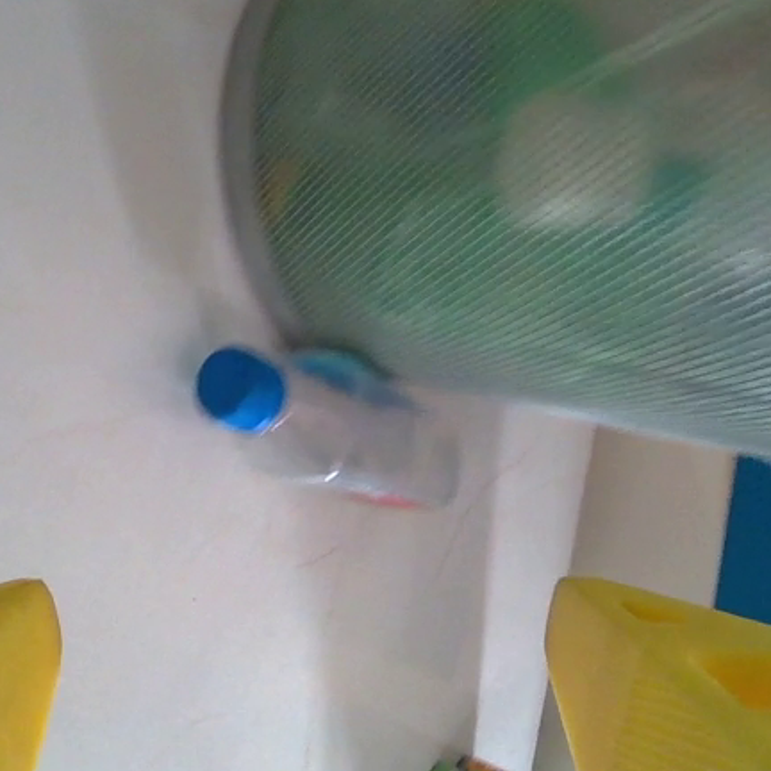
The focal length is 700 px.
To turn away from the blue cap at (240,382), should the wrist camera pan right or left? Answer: Right.
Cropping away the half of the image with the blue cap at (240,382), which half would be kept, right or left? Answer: Right.
